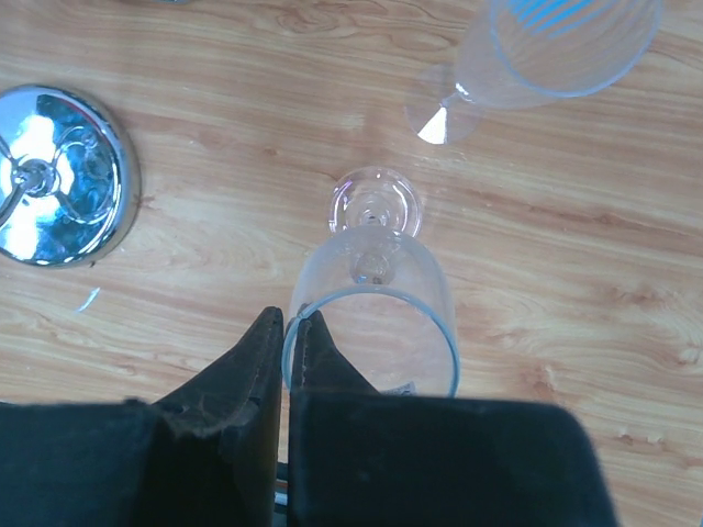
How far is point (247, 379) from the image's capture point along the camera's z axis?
87mm

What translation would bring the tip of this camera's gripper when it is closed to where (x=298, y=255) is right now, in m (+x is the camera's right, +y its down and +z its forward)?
(-0.022, -0.024, 0.231)

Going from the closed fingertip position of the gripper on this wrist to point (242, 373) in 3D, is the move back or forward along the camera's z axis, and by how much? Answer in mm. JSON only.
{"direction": "back", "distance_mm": 59}

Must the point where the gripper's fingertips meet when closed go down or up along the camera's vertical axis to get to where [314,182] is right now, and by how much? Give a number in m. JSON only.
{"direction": "up", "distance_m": 0.081}

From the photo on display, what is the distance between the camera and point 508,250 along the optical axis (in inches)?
15.11

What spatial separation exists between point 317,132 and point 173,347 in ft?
0.707

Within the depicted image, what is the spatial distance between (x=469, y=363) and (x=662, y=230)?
179 millimetres

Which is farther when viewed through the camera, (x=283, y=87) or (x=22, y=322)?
(x=22, y=322)

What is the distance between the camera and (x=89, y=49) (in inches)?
13.61

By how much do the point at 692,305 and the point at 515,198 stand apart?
0.540 ft

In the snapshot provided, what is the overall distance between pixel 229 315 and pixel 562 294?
26.9 centimetres

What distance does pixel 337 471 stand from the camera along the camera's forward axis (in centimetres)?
3.1

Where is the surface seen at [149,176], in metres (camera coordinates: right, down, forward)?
(-0.162, -0.070, 0.364)

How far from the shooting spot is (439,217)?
1.238 ft

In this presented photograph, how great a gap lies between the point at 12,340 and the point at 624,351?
0.515m

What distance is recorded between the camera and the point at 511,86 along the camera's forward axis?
0.576ft

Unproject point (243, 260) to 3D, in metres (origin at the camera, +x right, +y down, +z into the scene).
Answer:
(-0.089, -0.002, 0.378)

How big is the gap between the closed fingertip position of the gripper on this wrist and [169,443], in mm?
108

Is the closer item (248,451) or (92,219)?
(248,451)

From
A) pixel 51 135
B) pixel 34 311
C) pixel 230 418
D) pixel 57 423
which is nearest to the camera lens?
pixel 57 423

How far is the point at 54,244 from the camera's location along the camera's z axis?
35.0cm

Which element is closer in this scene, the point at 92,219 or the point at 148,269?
the point at 92,219

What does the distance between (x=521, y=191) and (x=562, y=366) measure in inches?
5.79

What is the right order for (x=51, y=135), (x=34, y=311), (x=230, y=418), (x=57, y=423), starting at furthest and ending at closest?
(x=34, y=311), (x=51, y=135), (x=230, y=418), (x=57, y=423)

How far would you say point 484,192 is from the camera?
375mm

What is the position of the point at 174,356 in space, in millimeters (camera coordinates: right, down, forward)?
(-152, 79, 390)

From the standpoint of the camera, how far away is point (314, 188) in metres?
0.370
